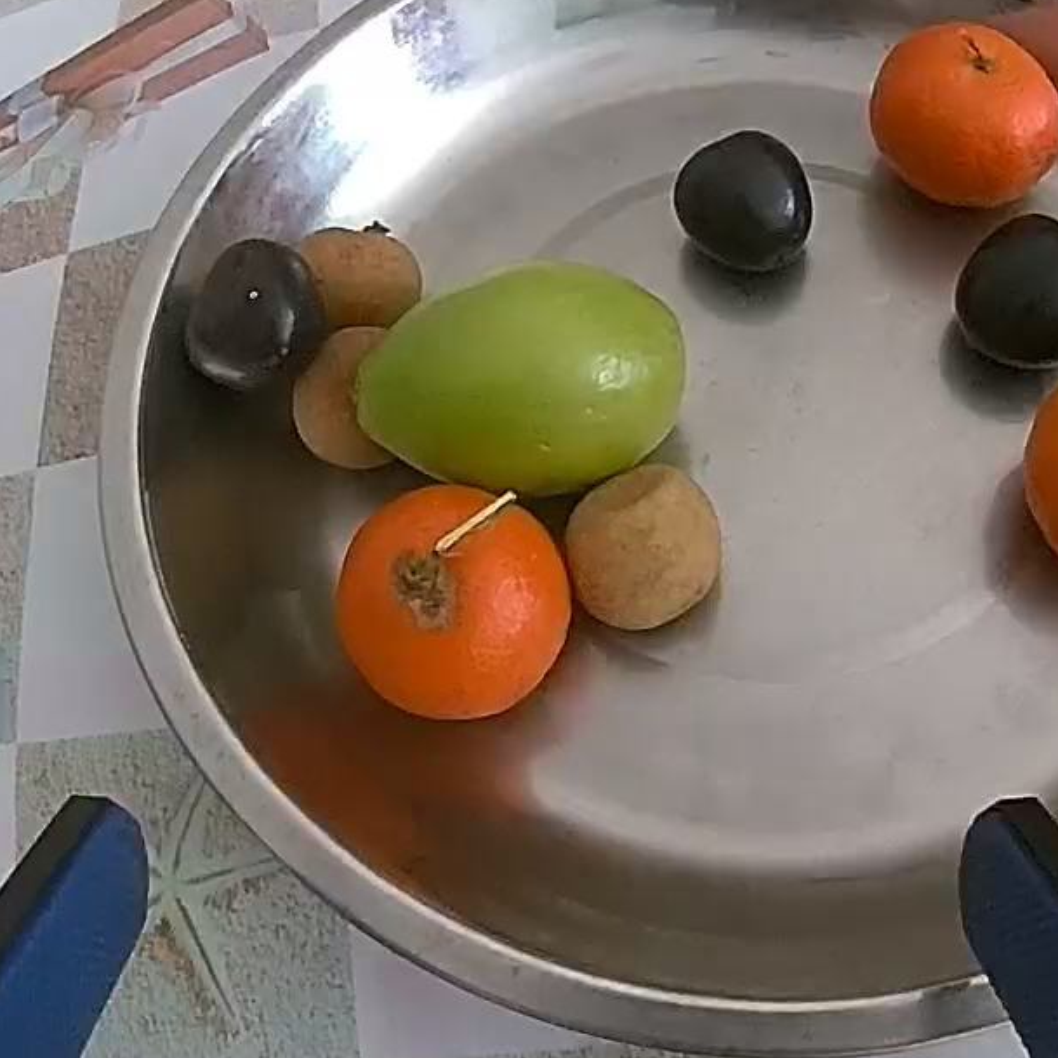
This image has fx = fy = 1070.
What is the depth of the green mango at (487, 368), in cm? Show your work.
Physical size ≈ 5.1 cm
Opposite edges: (374, 348), (682, 404)
Size in pixels = √((682 - 374)² + (404 - 348)²) = 313 px
Depth = focal length · physical size / size in pixels = 1070 · 5.1 / 313 = 17.4 cm
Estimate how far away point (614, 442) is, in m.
0.167
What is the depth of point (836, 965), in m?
0.131
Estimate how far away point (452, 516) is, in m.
0.159
